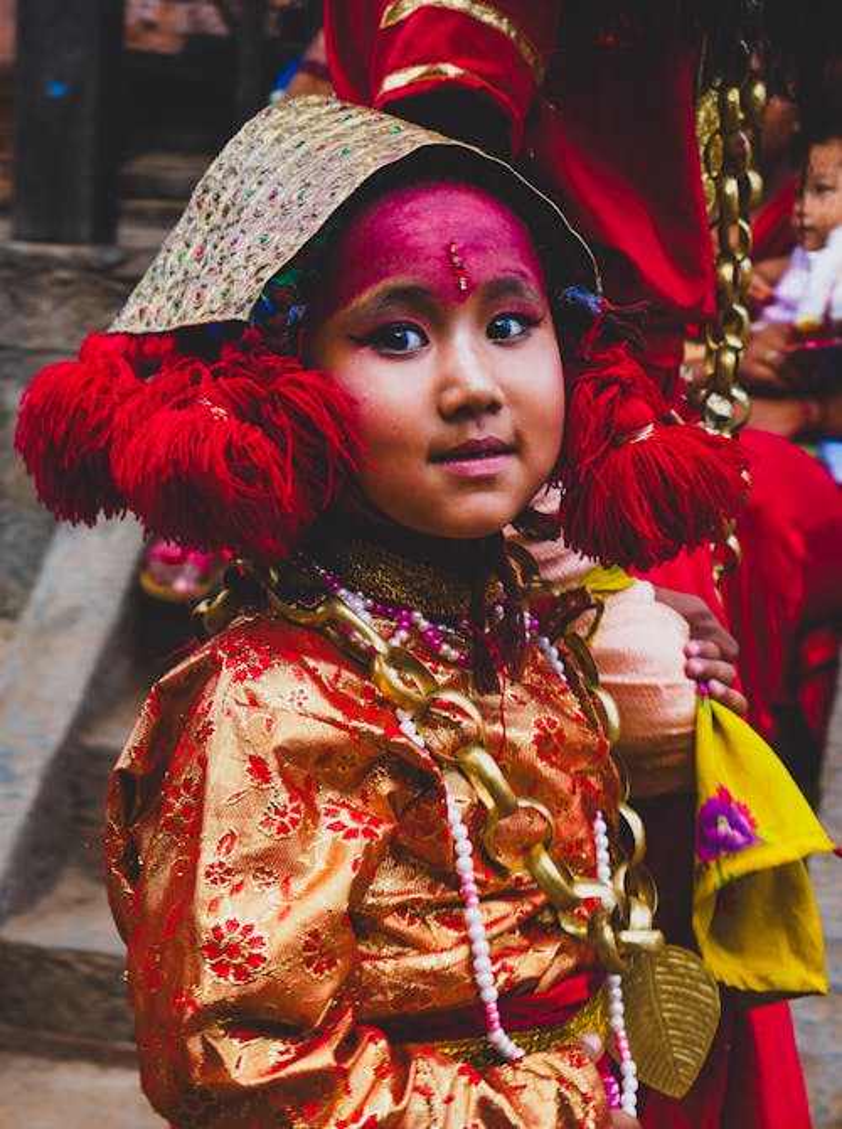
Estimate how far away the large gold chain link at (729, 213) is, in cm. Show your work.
Edge pixels: (741, 41), (732, 434)
Physical span: about 18.8 cm
Span in pixels = sqrt((741 - 732)^2 + (434 - 41)^2) = 393 px
Focal length: about 3910 px
Depth = focal length * physical span / span in pixels = 3910 * 18.8 / 393 = 187.0 cm
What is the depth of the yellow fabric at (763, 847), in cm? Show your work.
Edge pixels: (742, 719), (737, 991)
Physical span: about 12.4 cm
Span in pixels = sqrt((742 - 737)^2 + (991 - 719)^2) = 272 px
Depth = focal length * physical span / span in pixels = 3910 * 12.4 / 272 = 178.2 cm
